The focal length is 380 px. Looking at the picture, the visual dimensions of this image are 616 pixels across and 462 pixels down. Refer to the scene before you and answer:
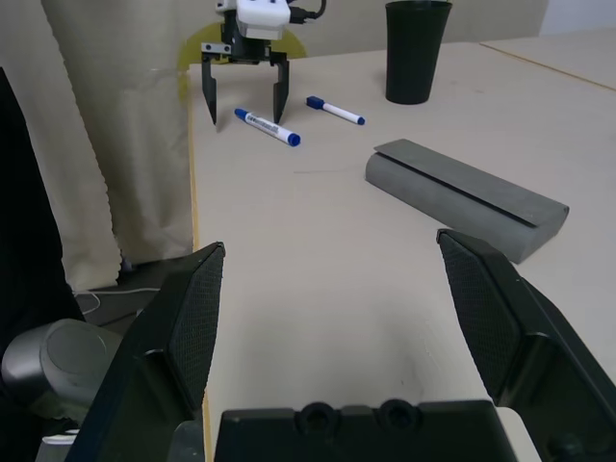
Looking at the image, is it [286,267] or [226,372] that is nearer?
[226,372]

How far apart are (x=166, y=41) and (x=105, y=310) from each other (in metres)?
0.850

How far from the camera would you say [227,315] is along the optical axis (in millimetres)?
245

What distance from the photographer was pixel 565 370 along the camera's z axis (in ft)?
0.243

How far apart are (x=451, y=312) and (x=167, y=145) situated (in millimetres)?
1058

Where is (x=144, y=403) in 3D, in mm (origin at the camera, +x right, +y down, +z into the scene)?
(-33, 36, 78)

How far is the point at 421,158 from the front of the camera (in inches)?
13.37

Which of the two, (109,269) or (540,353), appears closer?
(540,353)

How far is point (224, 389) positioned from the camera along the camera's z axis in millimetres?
205

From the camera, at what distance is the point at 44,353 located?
0.353m

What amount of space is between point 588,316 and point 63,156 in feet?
3.814

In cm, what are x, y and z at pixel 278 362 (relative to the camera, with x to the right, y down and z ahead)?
(-1.5, 7.4, 21.7)

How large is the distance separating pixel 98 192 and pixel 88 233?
0.157m

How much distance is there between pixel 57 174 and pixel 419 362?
3.726 ft

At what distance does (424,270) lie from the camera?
270 millimetres

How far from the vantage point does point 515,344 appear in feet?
0.268

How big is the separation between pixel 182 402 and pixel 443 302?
0.648 ft

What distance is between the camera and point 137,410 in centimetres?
7.5

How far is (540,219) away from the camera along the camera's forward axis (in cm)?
26.3

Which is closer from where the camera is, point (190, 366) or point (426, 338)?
point (190, 366)

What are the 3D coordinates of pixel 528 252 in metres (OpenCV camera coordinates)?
(0.162, 0.015, 0.272)

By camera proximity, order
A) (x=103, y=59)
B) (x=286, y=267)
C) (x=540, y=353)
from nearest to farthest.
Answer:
1. (x=540, y=353)
2. (x=286, y=267)
3. (x=103, y=59)

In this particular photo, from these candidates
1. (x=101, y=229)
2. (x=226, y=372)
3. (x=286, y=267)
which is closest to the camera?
(x=226, y=372)
